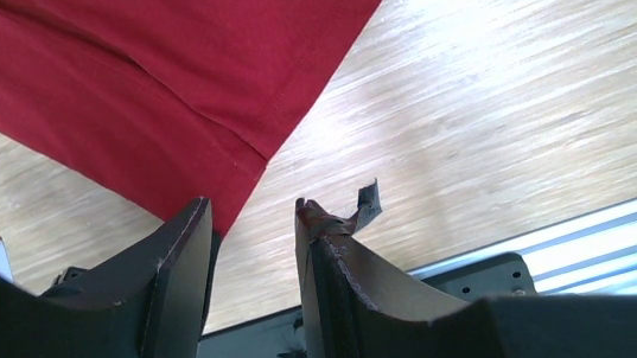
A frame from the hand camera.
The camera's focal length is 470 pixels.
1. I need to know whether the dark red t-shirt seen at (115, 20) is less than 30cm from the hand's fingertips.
Yes
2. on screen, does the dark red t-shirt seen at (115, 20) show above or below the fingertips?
Above
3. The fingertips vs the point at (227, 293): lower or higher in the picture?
Higher
